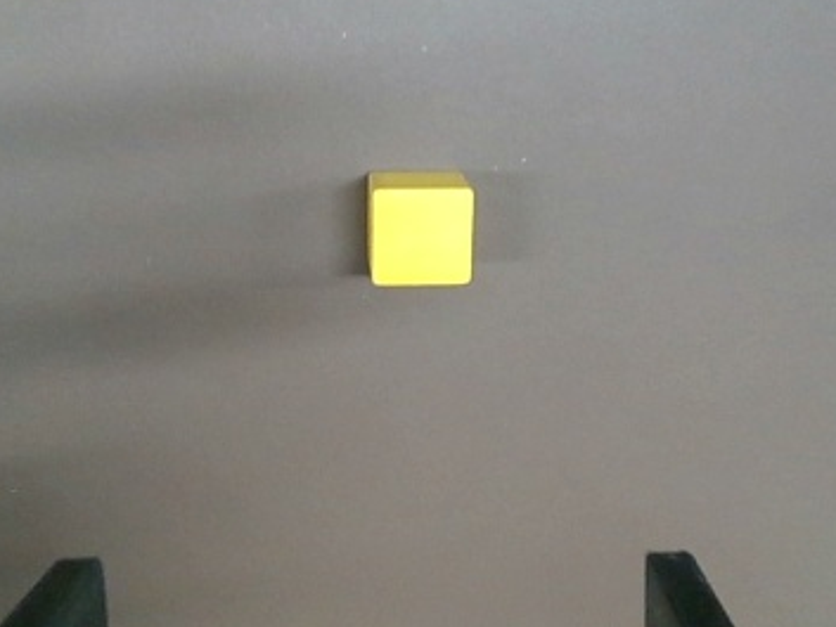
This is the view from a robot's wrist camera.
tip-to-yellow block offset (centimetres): right: 0.4, up: 4.0, forward: 29.9
